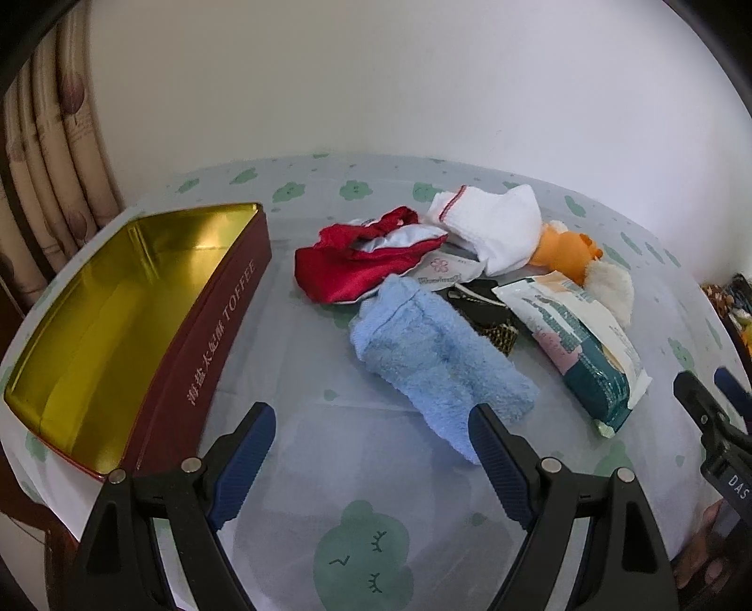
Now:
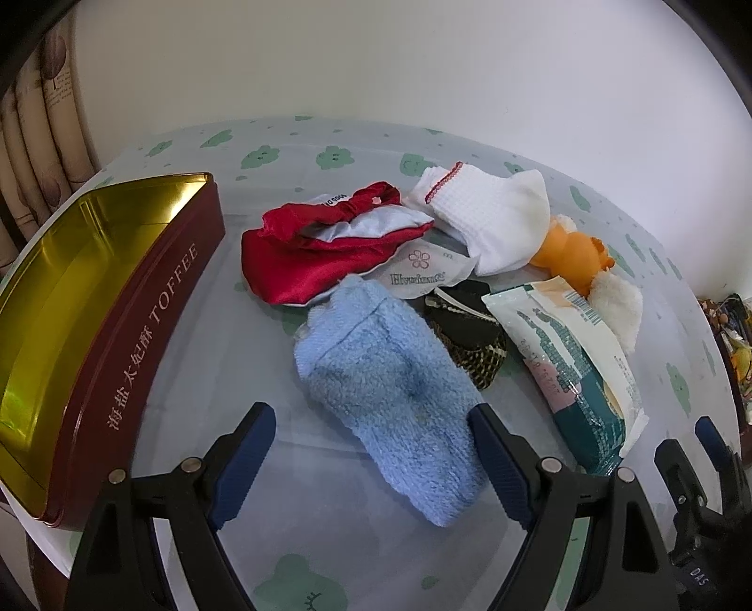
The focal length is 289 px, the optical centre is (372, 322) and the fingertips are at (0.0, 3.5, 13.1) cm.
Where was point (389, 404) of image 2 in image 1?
[429, 364]
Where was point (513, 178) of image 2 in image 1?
[509, 194]
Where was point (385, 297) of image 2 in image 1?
[419, 288]
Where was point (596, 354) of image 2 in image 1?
[592, 325]
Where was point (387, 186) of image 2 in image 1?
[407, 210]
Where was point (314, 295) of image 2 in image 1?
[362, 293]
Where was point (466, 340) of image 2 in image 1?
[484, 320]
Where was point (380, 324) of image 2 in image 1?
[417, 305]
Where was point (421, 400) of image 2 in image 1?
[453, 361]
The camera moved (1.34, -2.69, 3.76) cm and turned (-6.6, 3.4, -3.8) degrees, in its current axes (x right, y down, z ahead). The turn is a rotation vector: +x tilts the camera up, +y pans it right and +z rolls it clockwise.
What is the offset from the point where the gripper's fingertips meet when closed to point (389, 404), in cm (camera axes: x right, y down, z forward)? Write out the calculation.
Match in image 1: (429, 364)
Lens distortion: small
Corrected for the turn = (429, 364) rotated by (6.6, -3.4, 3.8) degrees = (409, 333)
Shift in y = 333 - 404 = -71 px
Pixels from centre = 333 - 322 = 11 px
Depth = (focal length * move down - pixels from centre * move ahead) / shift = (289 * (-2.69) - 11 * 3.76) / (-71) = (-777.41 - 41.36) / (-71) = -818.77 / (-71) = 11.5 cm
Right of the camera = (x - centre x) * depth / focal length = (389 - 372) * 11.5 / 289 = 0.7 cm
Down from the camera = (y - centre y) * depth / focal length = (404 - 322) * 11.5 / 289 = 3.3 cm
From the fingertips = (right, down, depth) - fingertips = (0.7, 3.3, 11.5) - (0.0, 3.5, 13.1) = (0.7, -0.2, -1.6) cm
Would closing now pinch that exact spot? yes
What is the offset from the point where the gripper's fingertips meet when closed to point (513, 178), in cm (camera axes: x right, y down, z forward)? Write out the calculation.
Match in image 1: (509, 194)
Lens distortion: too large to triangulate
Depth by eye ≈ 17.5 cm
Right of the camera ≈ 10.4 cm
Down from the camera ≈ -10.6 cm
From the fingertips = (right, down, depth) - fingertips = (10.4, -10.6, 17.5) - (0.0, 3.5, 13.1) = (10.4, -14.1, 4.4) cm
Would closing now pinch that exact spot? no
